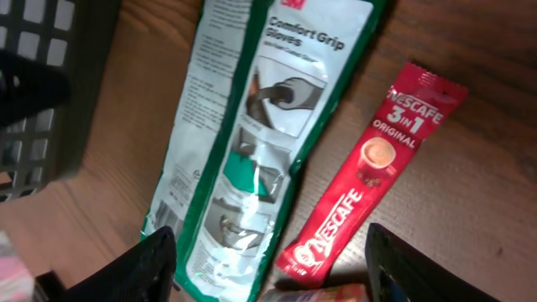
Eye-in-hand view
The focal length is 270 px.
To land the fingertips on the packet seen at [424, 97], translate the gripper 84 millimetres right, 37 millimetres up and 71 millimetres forward.
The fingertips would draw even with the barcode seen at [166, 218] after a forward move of 125 millimetres.
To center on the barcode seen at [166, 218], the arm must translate left.
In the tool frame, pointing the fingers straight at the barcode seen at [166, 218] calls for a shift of 91 millimetres left and 87 millimetres down.
